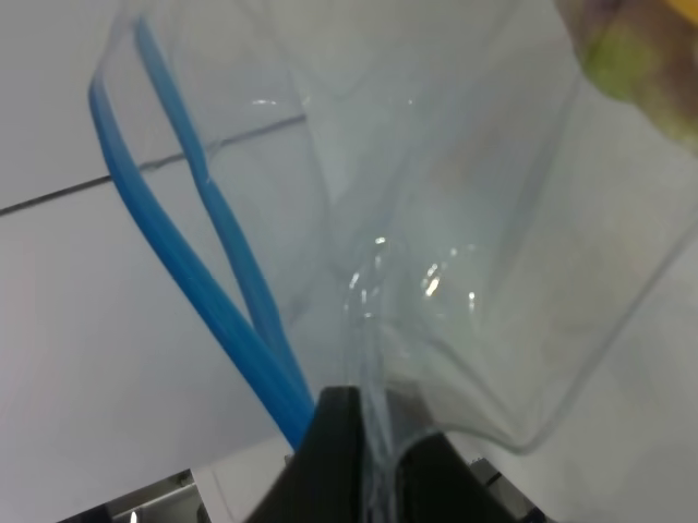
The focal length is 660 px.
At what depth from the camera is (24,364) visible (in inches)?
18.06

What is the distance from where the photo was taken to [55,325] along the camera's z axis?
458 millimetres

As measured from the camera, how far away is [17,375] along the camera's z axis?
45.9 centimetres

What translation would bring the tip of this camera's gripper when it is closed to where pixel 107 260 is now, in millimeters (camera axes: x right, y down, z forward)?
(-170, -31, 339)

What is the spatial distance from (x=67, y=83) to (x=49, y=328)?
0.539ft

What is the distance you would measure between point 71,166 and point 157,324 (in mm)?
123

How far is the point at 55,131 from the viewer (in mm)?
438

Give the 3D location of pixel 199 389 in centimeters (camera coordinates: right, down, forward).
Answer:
(-11.4, 9.5, 49.8)

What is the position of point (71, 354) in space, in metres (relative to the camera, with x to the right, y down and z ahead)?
(-0.194, 0.064, 0.465)

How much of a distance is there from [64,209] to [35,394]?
0.13m

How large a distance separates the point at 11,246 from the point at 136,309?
3.54 inches

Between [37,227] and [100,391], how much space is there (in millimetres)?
124

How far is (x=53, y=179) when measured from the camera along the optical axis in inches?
17.47

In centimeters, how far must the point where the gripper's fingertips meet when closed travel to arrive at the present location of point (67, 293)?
38.9

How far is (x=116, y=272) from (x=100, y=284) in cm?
1.3

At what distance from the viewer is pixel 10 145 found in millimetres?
433

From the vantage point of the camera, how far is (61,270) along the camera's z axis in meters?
0.45

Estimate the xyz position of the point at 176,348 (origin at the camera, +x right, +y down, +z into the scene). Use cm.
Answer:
(-12.8, 6.3, 48.6)

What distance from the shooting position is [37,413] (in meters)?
0.47

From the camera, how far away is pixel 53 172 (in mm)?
443

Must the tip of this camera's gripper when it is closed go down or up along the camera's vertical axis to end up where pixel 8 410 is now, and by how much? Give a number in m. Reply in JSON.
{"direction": "down", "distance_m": 0.072}
